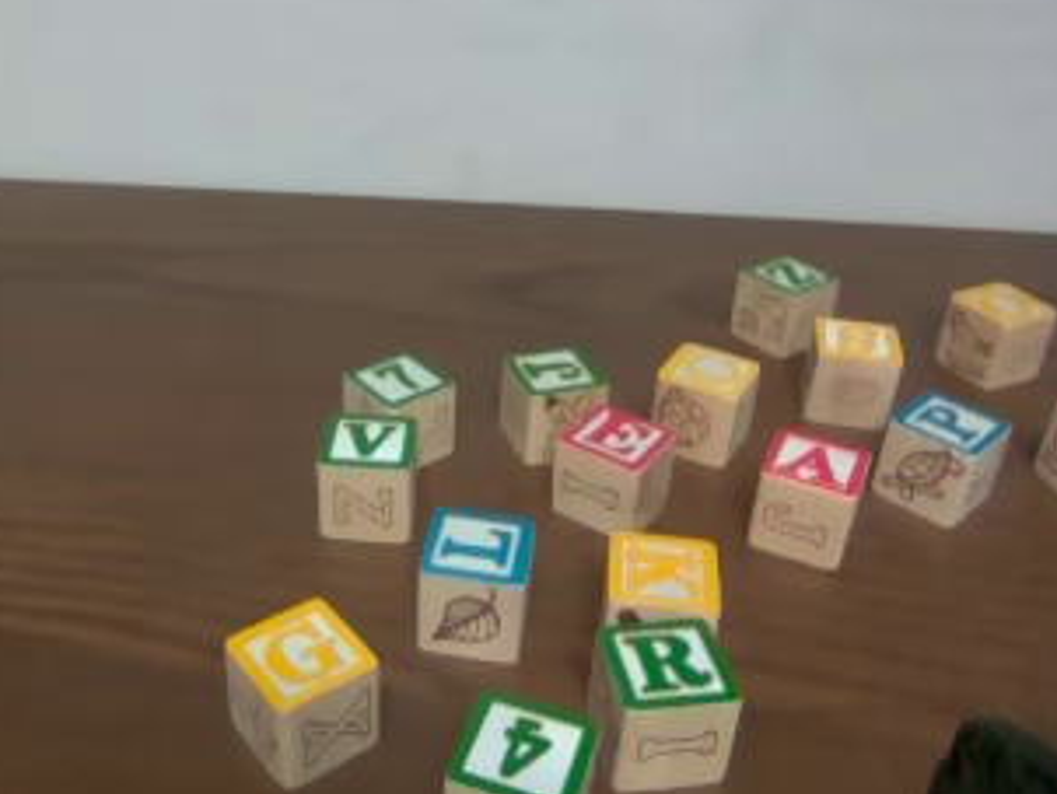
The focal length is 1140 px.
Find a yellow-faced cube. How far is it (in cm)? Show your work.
Position in the image: (1002, 323)
Edges: (979, 387), (1013, 287)
Apparent size = √((1013 - 979)² + (387 - 287)²) = 106 px
Physical size ≈ 4.2 cm
Distance = focal length × physical size / apparent size = 1140 × 4.2 / 106 = 45.2 cm
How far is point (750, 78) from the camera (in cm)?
56.5
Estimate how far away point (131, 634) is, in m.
0.339
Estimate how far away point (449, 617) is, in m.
0.324
